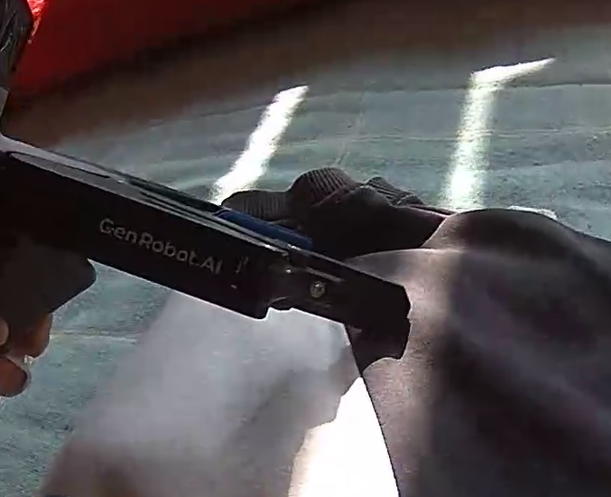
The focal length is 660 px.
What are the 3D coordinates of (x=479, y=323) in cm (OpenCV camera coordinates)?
(5.7, 2.4, 21.4)

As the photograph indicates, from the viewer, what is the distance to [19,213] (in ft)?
0.55

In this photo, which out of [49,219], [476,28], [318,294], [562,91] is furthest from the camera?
[476,28]

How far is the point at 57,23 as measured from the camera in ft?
2.05

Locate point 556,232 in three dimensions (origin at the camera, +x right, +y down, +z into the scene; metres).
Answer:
(0.088, -0.007, 0.227)

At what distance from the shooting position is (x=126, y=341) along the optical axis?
0.33 meters

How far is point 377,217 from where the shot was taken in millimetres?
284

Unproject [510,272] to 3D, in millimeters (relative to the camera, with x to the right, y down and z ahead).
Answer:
(70, 7, 223)

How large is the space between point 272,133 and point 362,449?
0.26 meters

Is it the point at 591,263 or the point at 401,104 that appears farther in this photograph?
the point at 401,104

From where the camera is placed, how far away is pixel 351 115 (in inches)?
15.56

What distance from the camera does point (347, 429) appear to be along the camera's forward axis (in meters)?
0.20

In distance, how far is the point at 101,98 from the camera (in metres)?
0.59

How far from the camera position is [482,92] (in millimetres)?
370

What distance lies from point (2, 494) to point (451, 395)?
0.22m

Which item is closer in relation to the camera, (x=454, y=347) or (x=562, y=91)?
(x=454, y=347)

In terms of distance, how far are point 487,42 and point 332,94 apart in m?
0.10

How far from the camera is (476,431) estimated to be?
19.1 cm

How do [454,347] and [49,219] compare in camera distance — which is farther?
[454,347]

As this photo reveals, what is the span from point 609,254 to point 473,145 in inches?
5.26

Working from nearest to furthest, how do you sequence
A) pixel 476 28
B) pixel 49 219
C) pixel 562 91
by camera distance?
1. pixel 49 219
2. pixel 562 91
3. pixel 476 28

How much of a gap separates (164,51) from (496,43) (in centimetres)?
32.2

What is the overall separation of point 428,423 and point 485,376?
0.077ft
